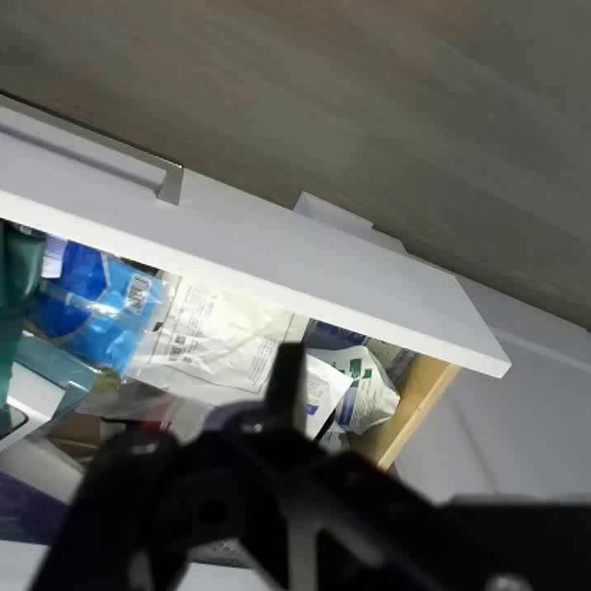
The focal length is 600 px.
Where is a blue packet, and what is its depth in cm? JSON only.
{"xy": [96, 304], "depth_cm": 51.0}
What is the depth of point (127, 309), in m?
0.513
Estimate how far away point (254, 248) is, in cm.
50.3
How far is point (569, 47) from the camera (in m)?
1.055
